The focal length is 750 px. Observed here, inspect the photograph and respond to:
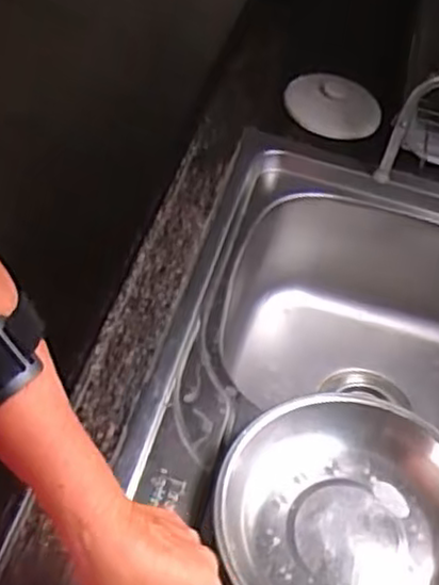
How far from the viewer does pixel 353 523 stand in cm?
55.5

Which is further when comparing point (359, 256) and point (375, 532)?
point (359, 256)

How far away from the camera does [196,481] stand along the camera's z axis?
0.562 m

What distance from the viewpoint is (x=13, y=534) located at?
510 mm

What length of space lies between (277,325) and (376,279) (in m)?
0.191

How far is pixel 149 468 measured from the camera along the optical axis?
0.571 metres

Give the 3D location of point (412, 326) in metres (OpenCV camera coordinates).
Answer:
(0.235, 0.041, 0.893)

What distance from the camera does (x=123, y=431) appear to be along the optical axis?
22.93 inches

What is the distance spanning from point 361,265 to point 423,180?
0.205 metres

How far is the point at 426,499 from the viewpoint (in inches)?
22.57

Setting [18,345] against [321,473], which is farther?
[321,473]

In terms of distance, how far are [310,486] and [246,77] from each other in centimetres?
55.4

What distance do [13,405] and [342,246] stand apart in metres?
0.667

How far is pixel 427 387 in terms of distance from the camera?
881 millimetres

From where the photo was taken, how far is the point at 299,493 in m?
0.572

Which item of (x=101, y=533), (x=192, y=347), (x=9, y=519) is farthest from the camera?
(x=192, y=347)

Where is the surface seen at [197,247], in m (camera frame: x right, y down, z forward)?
(-0.020, -0.042, 0.711)

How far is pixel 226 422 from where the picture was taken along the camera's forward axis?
60.8 centimetres

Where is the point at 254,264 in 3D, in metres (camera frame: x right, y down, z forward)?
(0.042, -0.033, 0.888)

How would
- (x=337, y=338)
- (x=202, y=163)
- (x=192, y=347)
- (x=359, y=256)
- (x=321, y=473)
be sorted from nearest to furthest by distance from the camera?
(x=321, y=473) < (x=192, y=347) < (x=202, y=163) < (x=337, y=338) < (x=359, y=256)

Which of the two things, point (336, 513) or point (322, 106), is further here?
point (322, 106)

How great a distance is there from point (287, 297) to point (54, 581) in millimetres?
488

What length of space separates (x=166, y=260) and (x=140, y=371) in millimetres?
124
